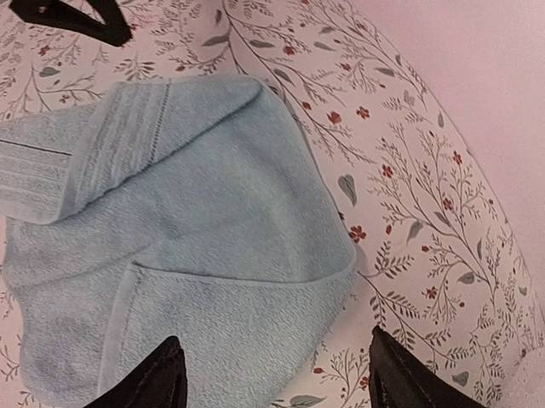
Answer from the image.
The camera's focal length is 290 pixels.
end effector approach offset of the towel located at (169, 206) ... 6 inches
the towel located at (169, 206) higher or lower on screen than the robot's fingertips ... higher
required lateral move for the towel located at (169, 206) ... left
